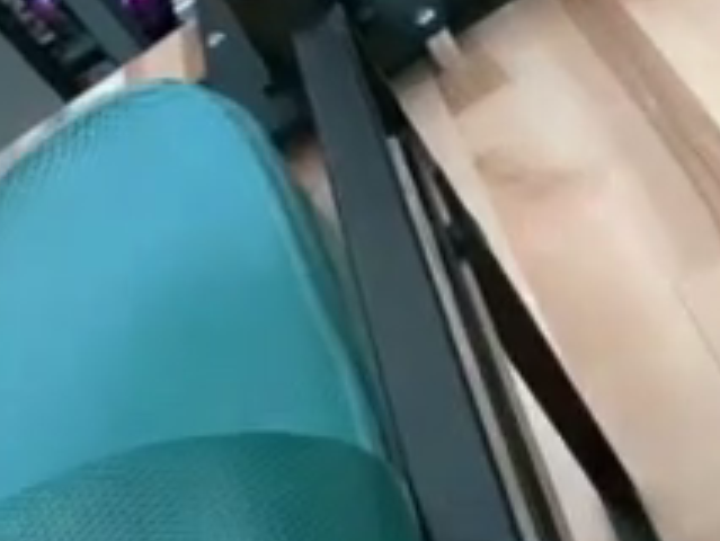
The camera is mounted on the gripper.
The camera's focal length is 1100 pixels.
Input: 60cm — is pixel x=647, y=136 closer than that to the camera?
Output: Yes
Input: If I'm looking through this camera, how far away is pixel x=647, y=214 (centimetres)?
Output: 39.1
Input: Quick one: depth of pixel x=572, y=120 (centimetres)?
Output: 44.6
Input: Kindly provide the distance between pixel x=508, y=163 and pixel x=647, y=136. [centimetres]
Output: 5.8
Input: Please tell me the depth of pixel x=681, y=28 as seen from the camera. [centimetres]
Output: 44.7
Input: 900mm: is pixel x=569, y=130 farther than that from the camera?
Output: No
